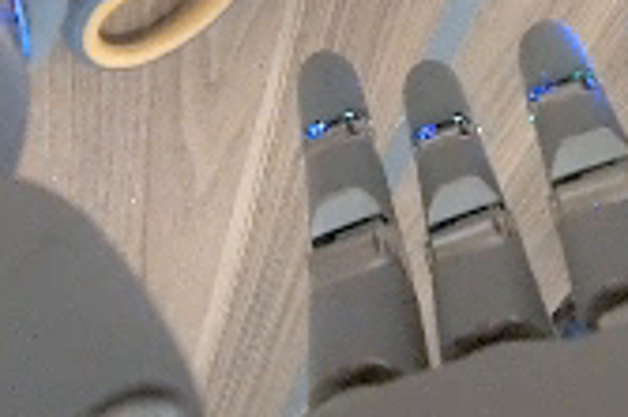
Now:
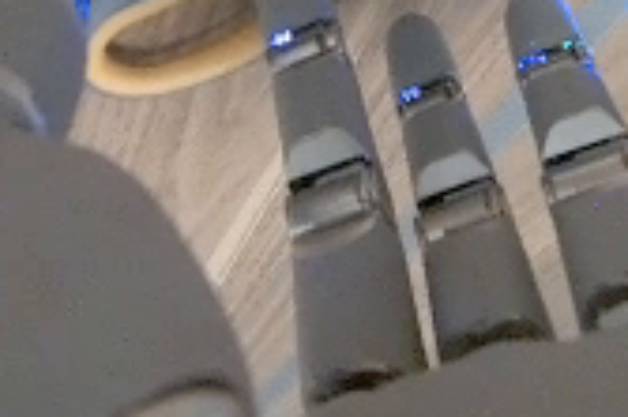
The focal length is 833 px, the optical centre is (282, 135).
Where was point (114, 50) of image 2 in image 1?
[106, 34]
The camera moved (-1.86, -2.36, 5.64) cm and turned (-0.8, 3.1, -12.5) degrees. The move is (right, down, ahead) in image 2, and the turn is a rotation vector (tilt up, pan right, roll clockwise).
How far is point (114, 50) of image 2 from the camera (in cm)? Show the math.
Match in image 1: (106, 34)
Lens distortion: small, but non-square pixels can throw off triangulation
Depth by eye ~ 17.6 cm
